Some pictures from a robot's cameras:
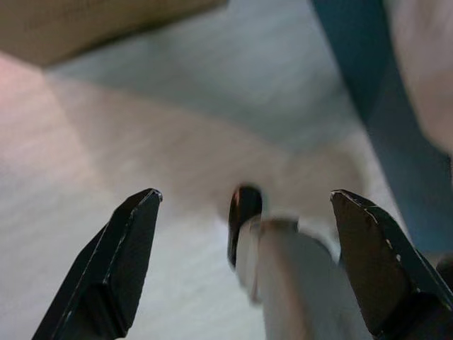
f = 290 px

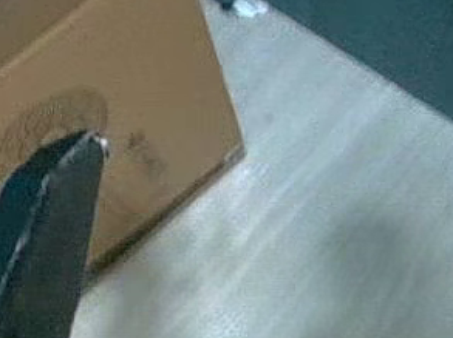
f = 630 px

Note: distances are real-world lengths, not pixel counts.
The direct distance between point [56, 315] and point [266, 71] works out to 70.1 centimeters.
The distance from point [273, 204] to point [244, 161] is 6.0 centimeters.
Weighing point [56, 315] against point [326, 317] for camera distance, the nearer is point [56, 315].
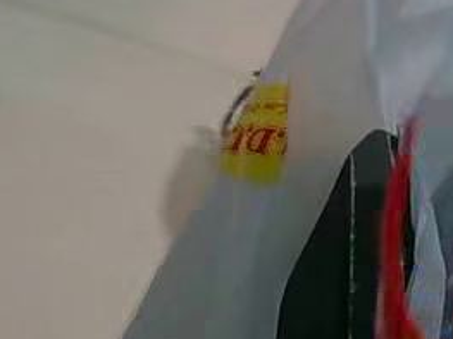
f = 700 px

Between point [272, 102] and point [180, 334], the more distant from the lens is point [272, 102].
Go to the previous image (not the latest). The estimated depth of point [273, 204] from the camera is 69.1 centimeters.
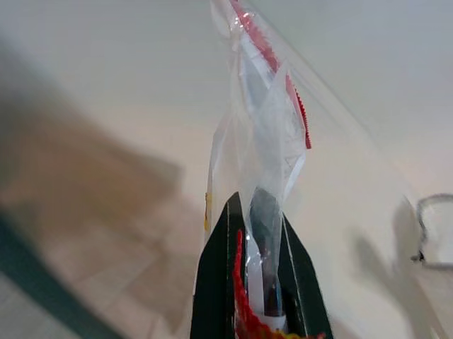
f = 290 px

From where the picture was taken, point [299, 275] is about 7.1 centimeters away.
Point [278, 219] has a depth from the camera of 8.0 centimeters.
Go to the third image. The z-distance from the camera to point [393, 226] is 7.4 centimeters.
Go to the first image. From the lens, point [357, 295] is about 8.9 centimeters away.
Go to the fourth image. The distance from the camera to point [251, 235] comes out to 7.8 centimeters.
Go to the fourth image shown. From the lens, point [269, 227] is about 7.9 centimeters away.
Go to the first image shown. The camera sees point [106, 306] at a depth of 7.1 centimeters.
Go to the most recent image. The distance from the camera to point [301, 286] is 6.9 centimeters.
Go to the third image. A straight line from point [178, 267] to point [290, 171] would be 2.6 centimeters long.
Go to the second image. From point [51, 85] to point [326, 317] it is 38.7 centimeters.
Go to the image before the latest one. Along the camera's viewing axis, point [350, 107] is 11.2 centimeters out.
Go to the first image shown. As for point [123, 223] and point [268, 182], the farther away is point [268, 182].
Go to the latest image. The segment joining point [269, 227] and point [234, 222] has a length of 1.0 centimeters.
